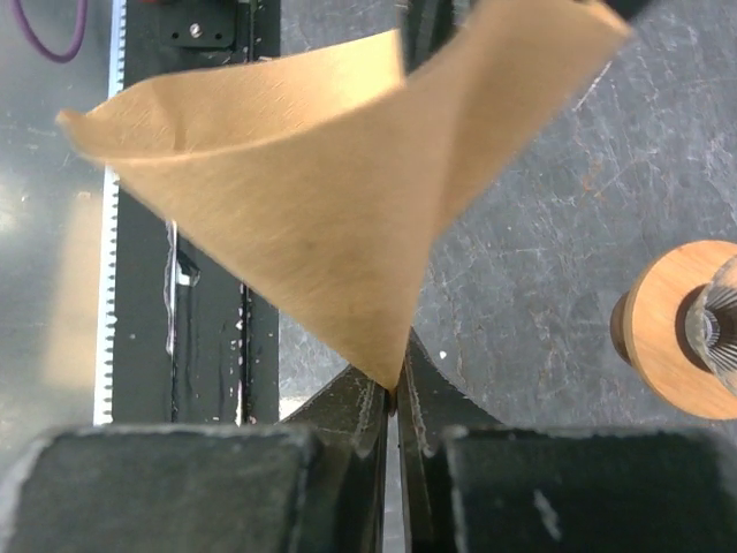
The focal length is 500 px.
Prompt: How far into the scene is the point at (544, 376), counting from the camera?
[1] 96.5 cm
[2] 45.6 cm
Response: [2]

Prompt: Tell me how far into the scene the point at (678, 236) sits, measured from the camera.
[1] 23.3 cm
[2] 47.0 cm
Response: [2]

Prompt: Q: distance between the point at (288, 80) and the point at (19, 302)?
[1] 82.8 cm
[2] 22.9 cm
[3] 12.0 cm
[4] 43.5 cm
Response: [4]

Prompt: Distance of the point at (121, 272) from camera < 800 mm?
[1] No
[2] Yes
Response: [2]

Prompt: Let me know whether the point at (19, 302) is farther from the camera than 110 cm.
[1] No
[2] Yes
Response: [1]

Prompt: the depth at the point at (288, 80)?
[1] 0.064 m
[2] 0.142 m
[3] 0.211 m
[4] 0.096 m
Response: [2]

